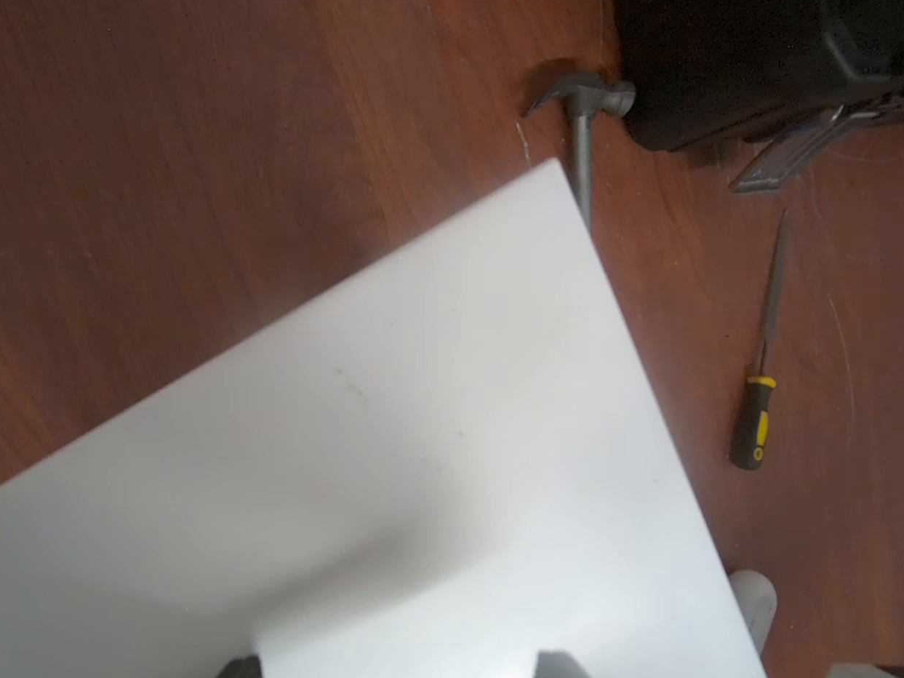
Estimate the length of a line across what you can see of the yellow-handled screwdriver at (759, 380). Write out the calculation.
True size ≈ 16.9 cm
Edges: (744, 468), (788, 225)
Size in pixels = √((788 − 744)² + (468 − 225)²) = 247 px
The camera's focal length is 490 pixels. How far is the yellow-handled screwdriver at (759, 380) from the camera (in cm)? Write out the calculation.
Distance = focal length × true size ÷ size in pixels = 490 × 16.9 ÷ 247 = 33.5 cm
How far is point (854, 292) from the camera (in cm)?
38.3
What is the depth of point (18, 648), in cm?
8.4
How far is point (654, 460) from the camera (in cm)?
13.4
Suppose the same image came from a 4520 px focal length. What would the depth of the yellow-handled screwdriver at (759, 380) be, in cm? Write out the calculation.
Distance = focal length × true size ÷ size in pixels = 4520 × 16.9 ÷ 247 = 309.3 cm
